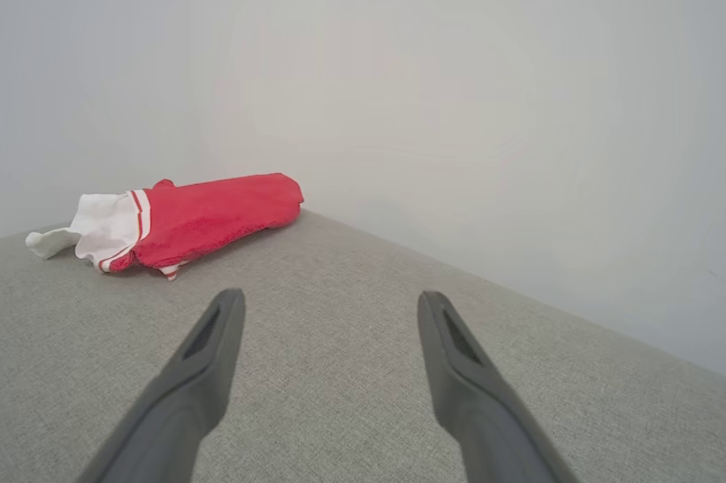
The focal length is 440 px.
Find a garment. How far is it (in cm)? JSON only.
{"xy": [159, 225], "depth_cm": 40.5}
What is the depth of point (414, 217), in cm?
67.4
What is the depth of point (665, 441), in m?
0.252
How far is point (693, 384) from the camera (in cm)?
30.7
